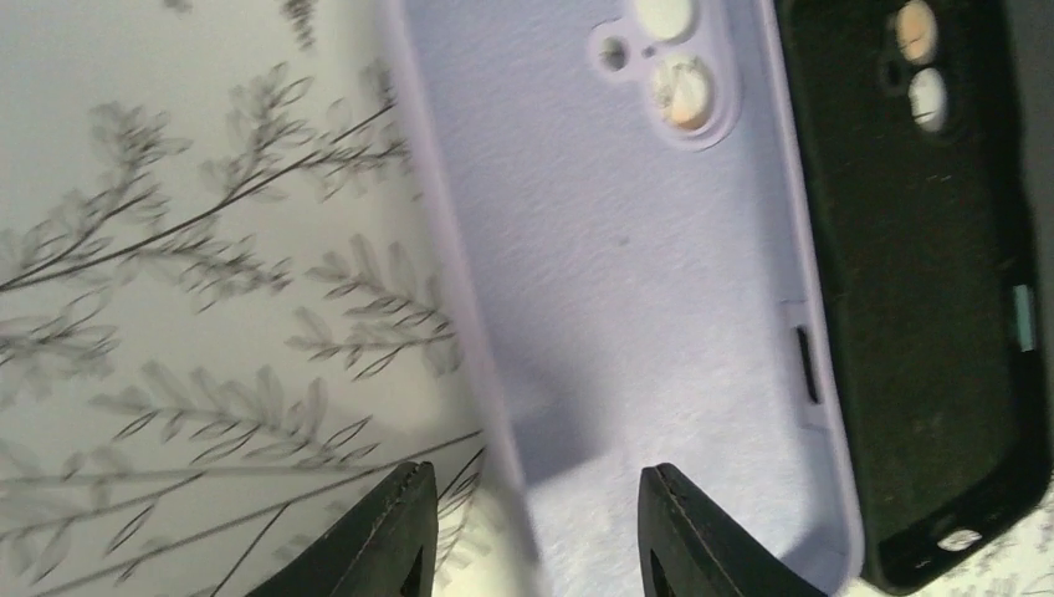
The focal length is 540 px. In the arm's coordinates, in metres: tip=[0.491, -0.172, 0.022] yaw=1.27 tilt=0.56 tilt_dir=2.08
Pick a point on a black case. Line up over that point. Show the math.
Black case: pixel (926, 310)
Where the gripper would land: (518, 471)
Offset right in the image ≈ 0.113 m
Offset up in the image ≈ 0.028 m
Image right, in the arm's axes = (cos(yaw), sin(yaw)) = (cos(1.27), sin(1.27)) = (0.296, 0.955)
Image up, in the arm's axes = (-sin(yaw), cos(yaw)) = (-0.955, 0.296)
Move = offset right × image right + offset up × image up = 0.113 × (0.296, 0.955) + 0.028 × (-0.955, 0.296) = (0.007, 0.116) m
New position = tip + move = (0.491, -0.172) + (0.007, 0.116) = (0.498, -0.056) m
Distance to move = √(0.007² + 0.116²) = 0.116 m
Lined up to begin with (within 0.02 m)? 0.116 ≥ 0.02, so no
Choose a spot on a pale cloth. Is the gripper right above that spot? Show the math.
Pale cloth: pixel (187, 249)
Where the gripper would land: (518, 471)
Offset right in the image ≈ -0.054 m
Offset up in the image ≈ 0.044 m
Image right, in the arm's axes = (cos(yaw), sin(yaw)) = (cos(1.27), sin(1.27)) = (0.296, 0.955)
Image up, in the arm's axes = (-sin(yaw), cos(yaw)) = (-0.955, 0.296)
Move = offset right × image right + offset up × image up = -0.054 × (0.296, 0.955) + 0.044 × (-0.955, 0.296) = (-0.058, -0.039) m
New position = tip + move = (0.491, -0.172) + (-0.058, -0.039) = (0.433, -0.211) m
Distance to move = √((-0.058)² + (-0.039)²) = 0.070 m
Lined up (within 0.02 m)? 0.070 ≥ 0.02, so no
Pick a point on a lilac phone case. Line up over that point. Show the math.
Lilac phone case: pixel (622, 249)
Where the gripper would land: (518, 471)
Offset right in the image ≈ 0.023 m
Offset up in the image ≈ 0.044 m
Image right, in the arm's axes = (cos(yaw), sin(yaw)) = (cos(1.27), sin(1.27)) = (0.296, 0.955)
Image up, in the arm's axes = (-sin(yaw), cos(yaw)) = (-0.955, 0.296)
Move = offset right × image right + offset up × image up = 0.023 × (0.296, 0.955) + 0.044 × (-0.955, 0.296) = (-0.035, 0.035) m
New position = tip + move = (0.491, -0.172) + (-0.035, 0.035) = (0.456, -0.137) m
Distance to move = √((-0.035)² + 0.035²) = 0.049 m
Lined up to begin with (within 0.02 m)? 0.049 ≥ 0.02, so no
